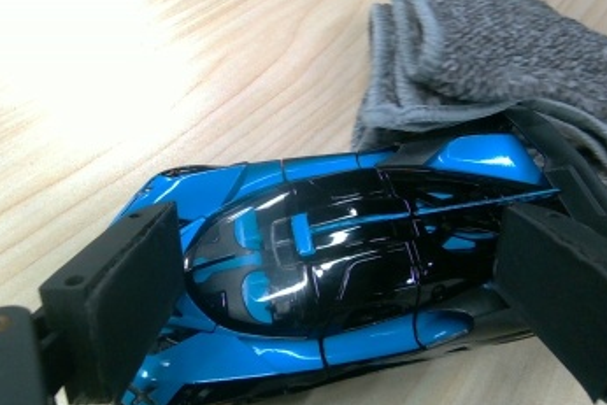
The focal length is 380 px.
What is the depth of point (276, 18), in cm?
19.8
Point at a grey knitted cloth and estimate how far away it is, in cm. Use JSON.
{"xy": [478, 51], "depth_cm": 12.3}
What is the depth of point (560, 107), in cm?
12.3
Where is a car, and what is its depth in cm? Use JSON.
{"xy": [335, 244], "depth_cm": 9.4}
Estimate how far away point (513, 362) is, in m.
0.11
